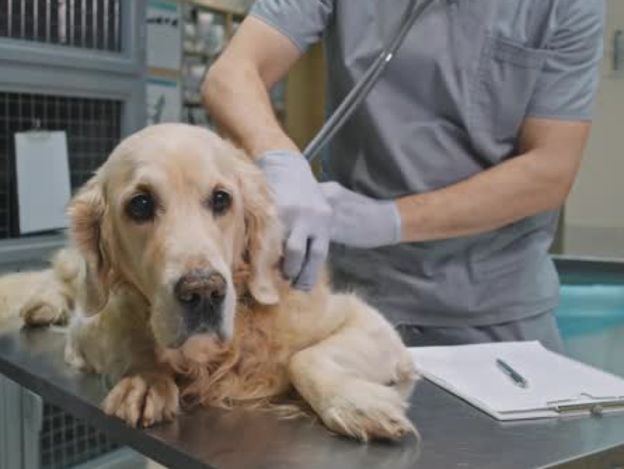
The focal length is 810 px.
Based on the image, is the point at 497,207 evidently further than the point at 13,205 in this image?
No

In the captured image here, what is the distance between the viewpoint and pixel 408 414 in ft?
3.05

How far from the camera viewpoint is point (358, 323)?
1054 mm

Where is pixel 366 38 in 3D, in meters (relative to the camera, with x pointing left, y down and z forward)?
(-0.10, -0.35, 1.46)

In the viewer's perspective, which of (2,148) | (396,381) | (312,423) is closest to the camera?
(312,423)

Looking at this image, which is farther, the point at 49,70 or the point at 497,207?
the point at 49,70

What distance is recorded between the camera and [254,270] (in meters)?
1.02

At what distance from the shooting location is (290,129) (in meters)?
4.26

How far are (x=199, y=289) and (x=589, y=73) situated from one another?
2.98ft

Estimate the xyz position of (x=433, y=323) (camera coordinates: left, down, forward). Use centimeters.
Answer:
(-22, 16, 145)

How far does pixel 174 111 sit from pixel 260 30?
181cm

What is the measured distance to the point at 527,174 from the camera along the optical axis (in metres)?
1.39

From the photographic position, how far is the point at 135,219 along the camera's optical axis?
970 mm

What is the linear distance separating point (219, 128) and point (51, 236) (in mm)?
1291

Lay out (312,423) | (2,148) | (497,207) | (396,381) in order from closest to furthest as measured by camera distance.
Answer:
(312,423) < (396,381) < (497,207) < (2,148)

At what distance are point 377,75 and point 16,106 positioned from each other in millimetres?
1466

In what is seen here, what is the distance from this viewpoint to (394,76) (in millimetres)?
1449

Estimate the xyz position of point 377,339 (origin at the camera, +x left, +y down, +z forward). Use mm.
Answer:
(-84, 134, 1049)

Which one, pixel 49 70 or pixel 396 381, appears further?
pixel 49 70

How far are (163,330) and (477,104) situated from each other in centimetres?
78

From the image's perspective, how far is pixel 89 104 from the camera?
266cm

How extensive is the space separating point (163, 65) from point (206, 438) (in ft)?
8.28

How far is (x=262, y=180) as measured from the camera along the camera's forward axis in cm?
107
